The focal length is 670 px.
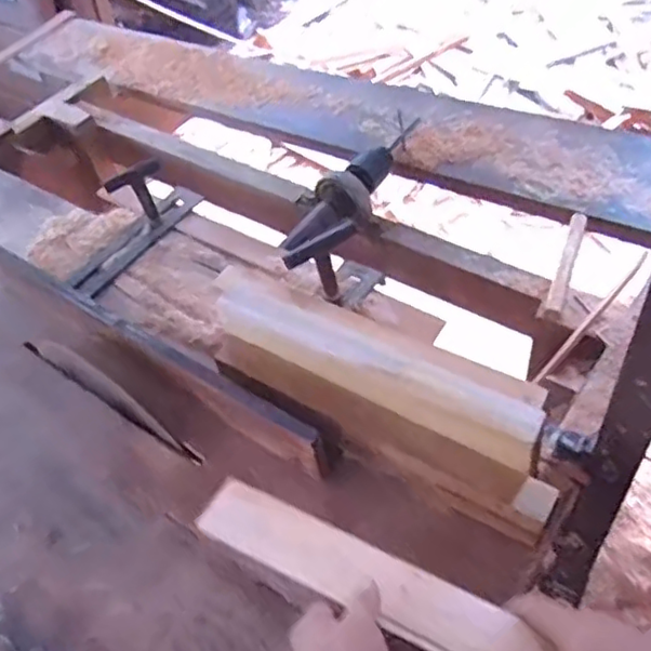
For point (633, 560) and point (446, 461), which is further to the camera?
point (633, 560)

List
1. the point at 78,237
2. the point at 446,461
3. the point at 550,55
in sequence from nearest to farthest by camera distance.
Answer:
the point at 446,461 < the point at 78,237 < the point at 550,55

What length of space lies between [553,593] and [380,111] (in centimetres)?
85.2

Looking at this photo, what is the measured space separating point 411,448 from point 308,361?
141 millimetres

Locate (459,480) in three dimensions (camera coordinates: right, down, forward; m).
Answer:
(0.132, 0.154, 0.663)

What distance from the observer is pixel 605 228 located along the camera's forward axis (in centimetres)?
99.6

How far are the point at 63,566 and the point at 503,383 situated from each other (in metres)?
0.491

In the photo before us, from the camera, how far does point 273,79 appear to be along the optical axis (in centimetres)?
140.5

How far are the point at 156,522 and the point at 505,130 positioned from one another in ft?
2.871

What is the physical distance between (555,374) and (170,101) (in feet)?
3.334

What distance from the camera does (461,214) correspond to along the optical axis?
5.951ft

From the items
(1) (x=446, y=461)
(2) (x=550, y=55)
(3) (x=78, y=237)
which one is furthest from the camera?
(2) (x=550, y=55)

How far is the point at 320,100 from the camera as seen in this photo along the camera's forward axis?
1.307 m

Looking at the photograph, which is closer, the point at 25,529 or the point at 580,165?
the point at 25,529

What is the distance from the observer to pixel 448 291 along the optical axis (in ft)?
3.410

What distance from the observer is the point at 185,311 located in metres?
0.896

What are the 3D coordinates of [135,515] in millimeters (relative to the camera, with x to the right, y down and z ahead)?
(-206, 206, 726)

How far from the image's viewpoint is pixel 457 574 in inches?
26.13

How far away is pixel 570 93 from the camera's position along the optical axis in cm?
193.8

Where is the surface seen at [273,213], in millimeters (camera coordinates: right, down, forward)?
(-93, -199, 1191)

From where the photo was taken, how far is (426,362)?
0.667 meters

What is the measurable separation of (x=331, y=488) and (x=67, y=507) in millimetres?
294

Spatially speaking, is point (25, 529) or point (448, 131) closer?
point (25, 529)
